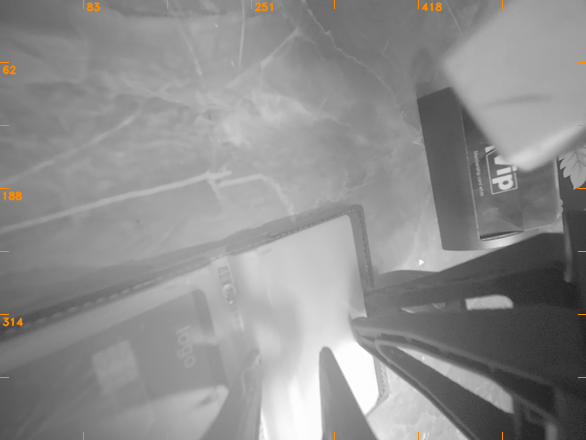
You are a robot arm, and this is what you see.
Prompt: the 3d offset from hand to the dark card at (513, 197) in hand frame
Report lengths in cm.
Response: right 14.2 cm, up 1.9 cm, forward 9.4 cm

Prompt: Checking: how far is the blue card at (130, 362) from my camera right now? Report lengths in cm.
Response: 7.6 cm

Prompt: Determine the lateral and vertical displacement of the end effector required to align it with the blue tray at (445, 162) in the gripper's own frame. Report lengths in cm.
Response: right 10.1 cm, up 3.7 cm

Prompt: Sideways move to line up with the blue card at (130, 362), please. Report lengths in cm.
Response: left 5.0 cm

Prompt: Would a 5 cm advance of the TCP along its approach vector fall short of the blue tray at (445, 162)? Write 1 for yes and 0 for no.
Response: 1

